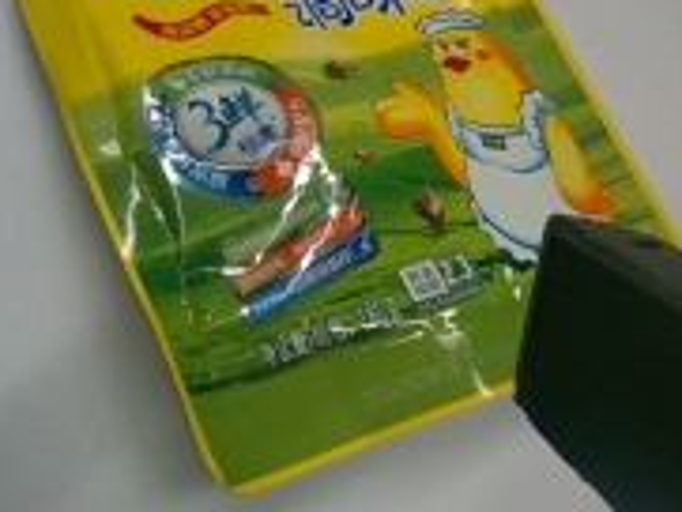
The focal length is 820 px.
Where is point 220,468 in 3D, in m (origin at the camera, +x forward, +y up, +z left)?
(0.159, -0.042, 0.024)

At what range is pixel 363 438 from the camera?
0.17 metres

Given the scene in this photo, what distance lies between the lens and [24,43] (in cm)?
19.8

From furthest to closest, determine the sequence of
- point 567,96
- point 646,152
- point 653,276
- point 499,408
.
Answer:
point 646,152 → point 567,96 → point 499,408 → point 653,276

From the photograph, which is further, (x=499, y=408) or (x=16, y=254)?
(x=499, y=408)

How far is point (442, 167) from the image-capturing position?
0.20m

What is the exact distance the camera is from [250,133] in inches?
7.50

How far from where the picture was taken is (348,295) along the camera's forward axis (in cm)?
18.1

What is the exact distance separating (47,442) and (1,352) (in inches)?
0.88

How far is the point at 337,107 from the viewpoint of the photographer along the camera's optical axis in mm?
202

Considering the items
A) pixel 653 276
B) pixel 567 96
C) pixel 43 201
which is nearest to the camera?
pixel 653 276

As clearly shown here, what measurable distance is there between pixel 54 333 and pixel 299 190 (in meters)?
0.06

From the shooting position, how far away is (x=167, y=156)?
18.2 centimetres

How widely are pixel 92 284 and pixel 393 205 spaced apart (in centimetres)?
7.1

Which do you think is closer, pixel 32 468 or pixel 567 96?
pixel 32 468

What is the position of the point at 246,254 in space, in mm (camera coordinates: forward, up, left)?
(179, 0, 21)

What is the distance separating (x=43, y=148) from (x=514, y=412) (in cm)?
13.3

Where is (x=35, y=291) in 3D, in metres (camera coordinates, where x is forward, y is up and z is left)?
(0.175, -0.008, 0.069)

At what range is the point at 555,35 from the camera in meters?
0.25

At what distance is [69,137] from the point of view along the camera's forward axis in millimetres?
193

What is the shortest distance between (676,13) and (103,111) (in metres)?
0.20

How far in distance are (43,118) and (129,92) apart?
0.03m

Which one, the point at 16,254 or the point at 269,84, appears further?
the point at 269,84
